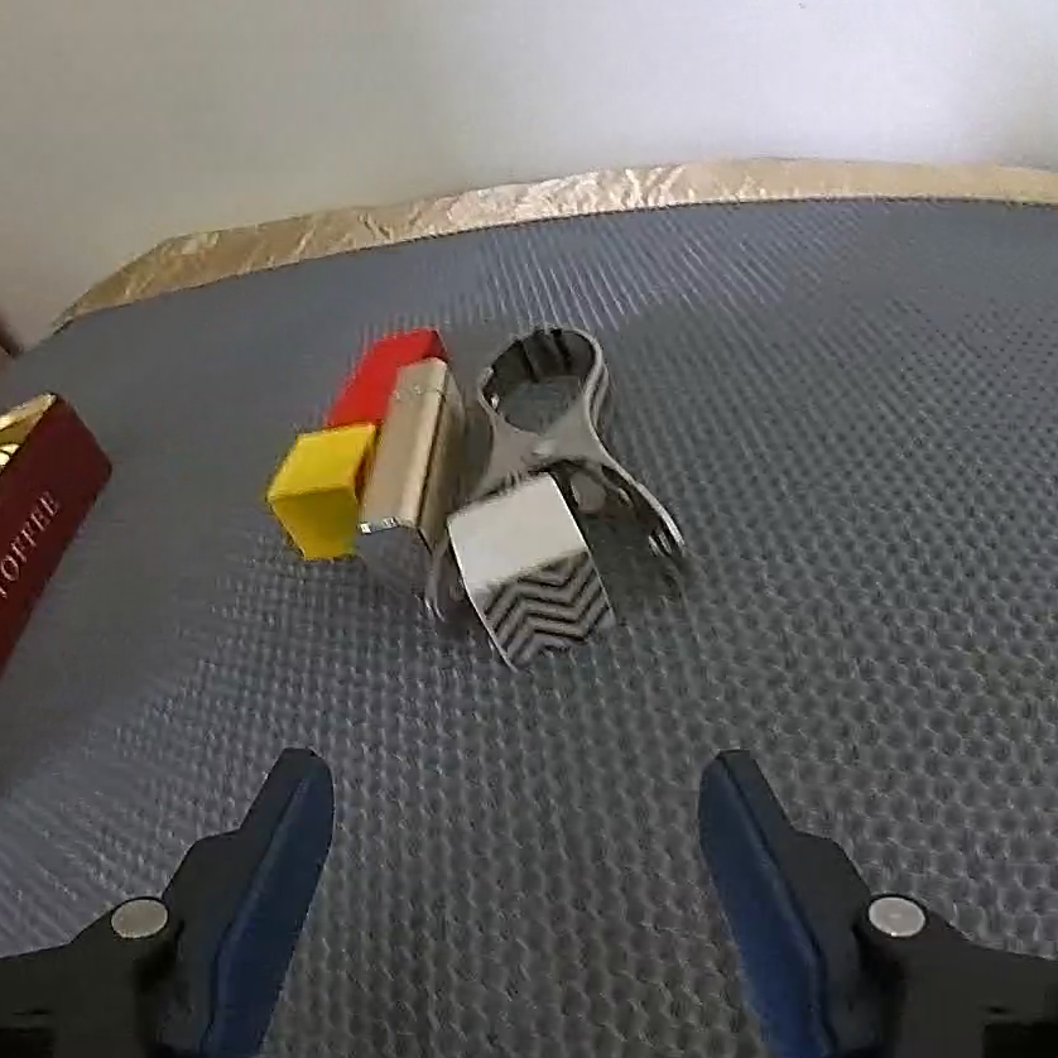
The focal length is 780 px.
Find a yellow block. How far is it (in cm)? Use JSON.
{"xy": [323, 486], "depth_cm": 22.2}
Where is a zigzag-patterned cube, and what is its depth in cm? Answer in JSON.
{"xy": [538, 568], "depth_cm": 17.4}
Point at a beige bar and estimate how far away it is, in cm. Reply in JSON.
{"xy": [412, 455], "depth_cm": 21.4}
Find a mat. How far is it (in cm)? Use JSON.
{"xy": [1024, 594], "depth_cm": 15.0}
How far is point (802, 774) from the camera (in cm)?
14.3
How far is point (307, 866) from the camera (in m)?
0.095
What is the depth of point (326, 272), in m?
0.452
